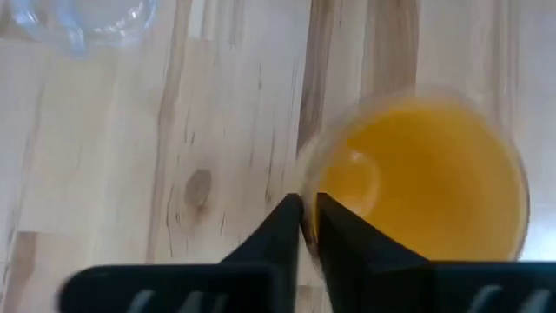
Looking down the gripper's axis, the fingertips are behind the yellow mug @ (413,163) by 2.8 cm.
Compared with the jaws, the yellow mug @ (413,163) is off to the right.
